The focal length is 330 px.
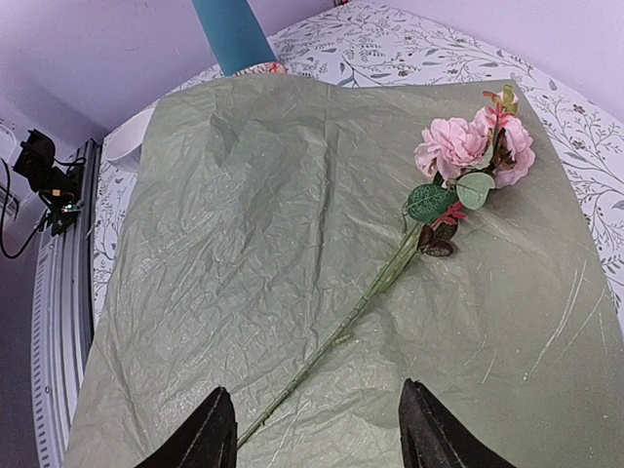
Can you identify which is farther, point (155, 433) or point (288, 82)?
point (288, 82)

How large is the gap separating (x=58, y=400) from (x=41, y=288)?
0.22 m

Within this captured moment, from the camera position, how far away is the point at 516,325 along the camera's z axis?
21.5 cm

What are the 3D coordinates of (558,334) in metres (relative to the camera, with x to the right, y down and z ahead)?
(0.187, 0.078, 0.198)

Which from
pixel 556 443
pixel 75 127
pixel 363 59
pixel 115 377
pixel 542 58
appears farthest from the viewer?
pixel 75 127

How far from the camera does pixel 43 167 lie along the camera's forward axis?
17.69 inches

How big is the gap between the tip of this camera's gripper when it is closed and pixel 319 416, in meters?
0.15

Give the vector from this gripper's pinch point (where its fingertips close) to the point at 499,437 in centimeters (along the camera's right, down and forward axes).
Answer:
(12.0, 8.1, 7.2)

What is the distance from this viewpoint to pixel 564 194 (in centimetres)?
26.0

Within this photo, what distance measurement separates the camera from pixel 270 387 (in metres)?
0.25

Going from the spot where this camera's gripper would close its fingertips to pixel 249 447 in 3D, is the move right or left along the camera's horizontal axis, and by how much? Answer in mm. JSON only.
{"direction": "left", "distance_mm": 53}

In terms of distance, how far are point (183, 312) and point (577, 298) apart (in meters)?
0.36

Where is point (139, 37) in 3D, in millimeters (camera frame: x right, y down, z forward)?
(-390, -437, 585)

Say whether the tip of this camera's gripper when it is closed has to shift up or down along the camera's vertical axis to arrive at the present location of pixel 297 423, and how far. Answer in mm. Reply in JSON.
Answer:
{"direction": "down", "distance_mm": 91}

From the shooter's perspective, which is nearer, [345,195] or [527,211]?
[527,211]

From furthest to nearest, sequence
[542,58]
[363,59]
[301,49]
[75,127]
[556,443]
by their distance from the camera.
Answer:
[75,127] → [301,49] → [363,59] → [542,58] → [556,443]

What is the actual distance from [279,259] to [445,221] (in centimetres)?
15.2

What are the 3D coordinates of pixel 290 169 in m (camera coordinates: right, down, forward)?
(-0.026, -0.068, 0.353)

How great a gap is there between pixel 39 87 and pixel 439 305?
876 mm

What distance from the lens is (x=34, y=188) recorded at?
45.4 cm

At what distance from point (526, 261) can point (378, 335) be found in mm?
141

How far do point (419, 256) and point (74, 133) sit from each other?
0.82m

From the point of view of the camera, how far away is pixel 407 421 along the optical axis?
88 mm

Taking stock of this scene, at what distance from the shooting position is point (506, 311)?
0.22m

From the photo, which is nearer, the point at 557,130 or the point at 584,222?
the point at 584,222

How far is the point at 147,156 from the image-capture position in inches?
15.98

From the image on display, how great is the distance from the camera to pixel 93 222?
0.46 m
